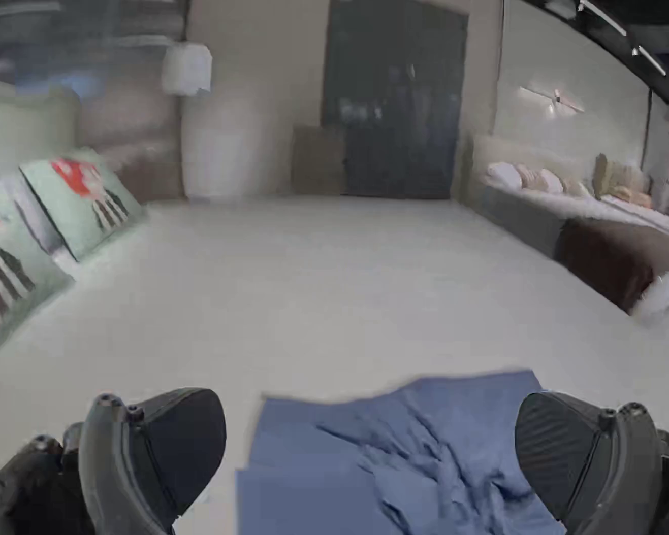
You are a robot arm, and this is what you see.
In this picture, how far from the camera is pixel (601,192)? In this image, the depth of pixel (601,192) is roughly 2.81 m.
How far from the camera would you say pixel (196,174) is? In camera coordinates, pixel (196,174) has a depth of 2.48 m.
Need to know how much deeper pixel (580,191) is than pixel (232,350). Taking pixel (232,350) as the reference, pixel (580,191) is farther away by 1.94 m.
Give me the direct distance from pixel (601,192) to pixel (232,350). Between pixel (601,192) and pixel (232,350), the distance is 4.76 m.
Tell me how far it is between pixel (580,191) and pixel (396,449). Between pixel (580,191) and pixel (396,449), the distance is 3.56 m.
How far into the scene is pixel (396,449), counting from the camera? The camera sees pixel (396,449) at a depth of 0.27 m.
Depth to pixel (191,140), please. The range from the camera to pixel (191,140) is 2.35 m.
